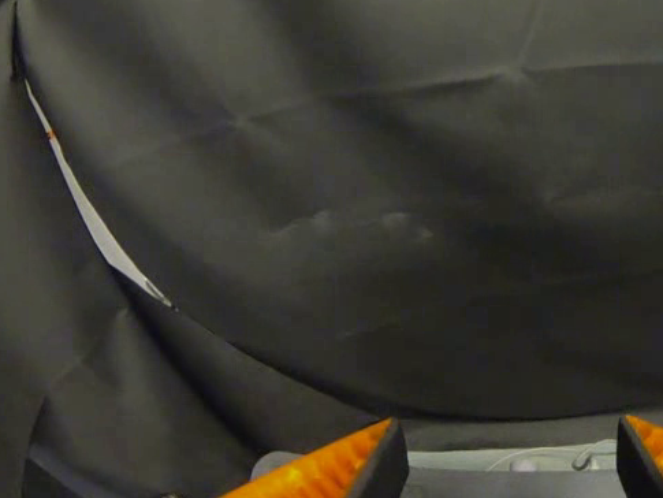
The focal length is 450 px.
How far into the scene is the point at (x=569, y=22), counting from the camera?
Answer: around 39.9 cm
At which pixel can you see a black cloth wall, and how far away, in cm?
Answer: (x=510, y=189), 55.8 cm
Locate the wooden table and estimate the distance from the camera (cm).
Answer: not visible
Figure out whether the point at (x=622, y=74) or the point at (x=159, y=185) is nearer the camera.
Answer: the point at (x=622, y=74)
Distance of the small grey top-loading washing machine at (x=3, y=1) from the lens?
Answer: not visible
